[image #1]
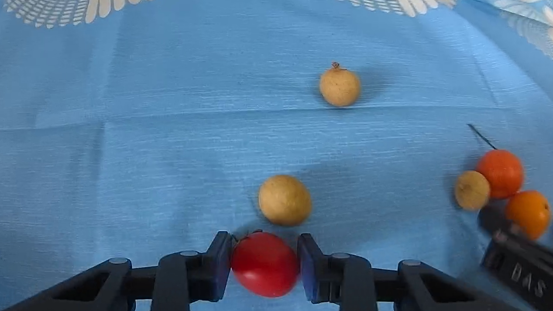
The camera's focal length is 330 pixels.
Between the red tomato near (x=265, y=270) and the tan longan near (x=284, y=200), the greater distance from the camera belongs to the tan longan.
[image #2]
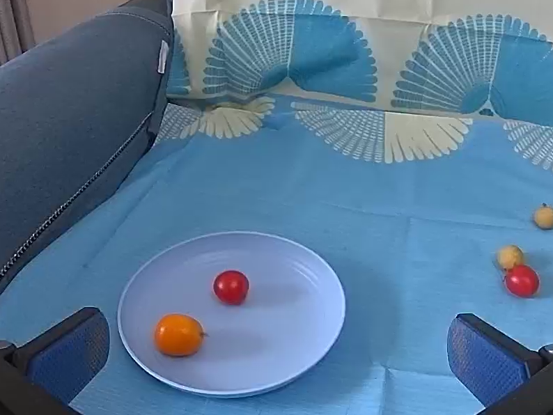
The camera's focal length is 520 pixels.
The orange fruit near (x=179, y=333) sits 405 millimeters from the camera.
